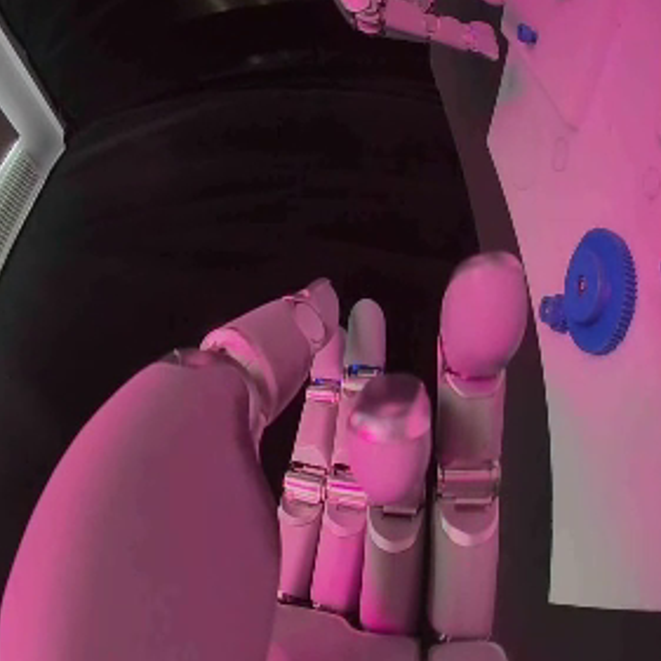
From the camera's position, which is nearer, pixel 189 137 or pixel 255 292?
pixel 255 292

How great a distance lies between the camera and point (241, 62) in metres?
1.043

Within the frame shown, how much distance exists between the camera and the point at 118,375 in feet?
1.979

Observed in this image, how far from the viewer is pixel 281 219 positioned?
0.765 meters

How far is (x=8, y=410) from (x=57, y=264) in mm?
397

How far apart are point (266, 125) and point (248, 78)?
30.2 centimetres

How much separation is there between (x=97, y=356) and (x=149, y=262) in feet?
0.766

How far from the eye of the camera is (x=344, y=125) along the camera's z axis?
0.919m

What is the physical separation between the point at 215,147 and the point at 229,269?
1.352ft

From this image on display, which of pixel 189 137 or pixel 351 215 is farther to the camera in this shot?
pixel 189 137

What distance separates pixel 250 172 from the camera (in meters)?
0.842

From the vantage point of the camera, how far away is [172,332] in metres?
0.643

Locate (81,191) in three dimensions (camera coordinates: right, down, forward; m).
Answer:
(-0.841, -0.452, 0.893)

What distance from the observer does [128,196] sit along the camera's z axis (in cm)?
84.7

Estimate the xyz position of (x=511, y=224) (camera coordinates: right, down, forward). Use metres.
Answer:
(0.197, -0.097, 0.327)

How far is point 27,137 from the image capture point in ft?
2.936

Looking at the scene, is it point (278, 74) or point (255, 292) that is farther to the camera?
point (278, 74)
